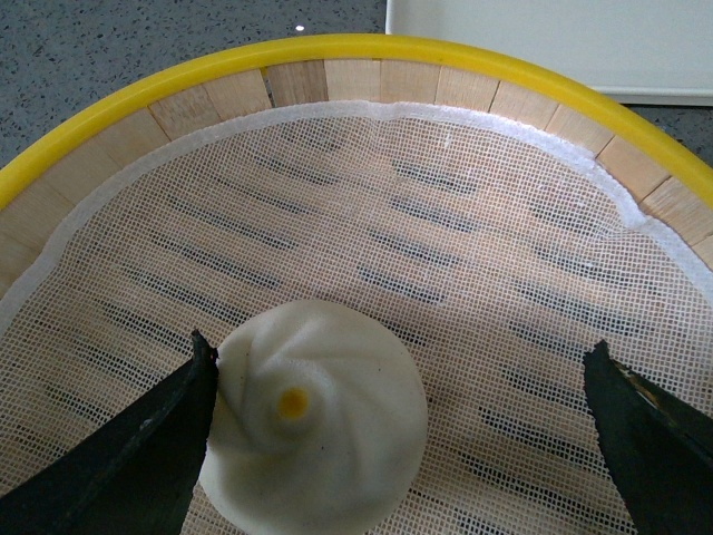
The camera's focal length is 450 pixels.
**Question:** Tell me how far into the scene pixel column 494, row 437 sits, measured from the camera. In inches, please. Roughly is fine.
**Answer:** 5 in

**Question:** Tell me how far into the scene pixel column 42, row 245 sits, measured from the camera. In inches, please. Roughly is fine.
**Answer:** 5 in

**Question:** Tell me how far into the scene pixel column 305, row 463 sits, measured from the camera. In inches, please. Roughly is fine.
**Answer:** 3 in

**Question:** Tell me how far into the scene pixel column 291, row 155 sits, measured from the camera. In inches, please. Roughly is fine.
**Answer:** 6 in

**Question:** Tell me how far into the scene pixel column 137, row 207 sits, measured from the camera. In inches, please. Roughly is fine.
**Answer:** 5 in

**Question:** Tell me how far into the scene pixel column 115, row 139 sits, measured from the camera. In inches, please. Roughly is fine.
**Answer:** 5 in

